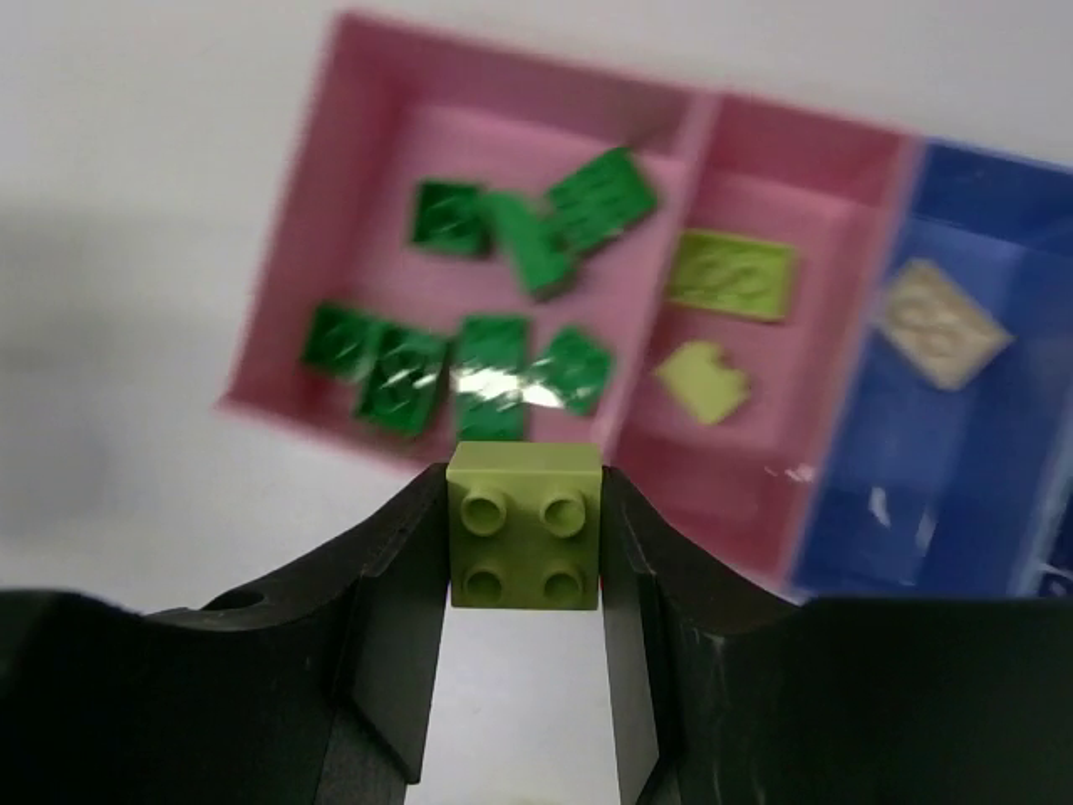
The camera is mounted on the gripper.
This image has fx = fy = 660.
> Please compare the lime-yellow lego at (523,529) and the cream lego at (948,324) and say which is nearer to the camera.
The lime-yellow lego
> Determine whether the cream lego at (948,324) is narrower than 5 cm. Answer yes or no.
Yes
> Compute the real length of the cream lego at (948,324). Report lengths in centimetres.
5.2 cm
> How much distance separates the camera from the dark blue bin at (973,487)? Report lengths in centimetres.
26.0 cm
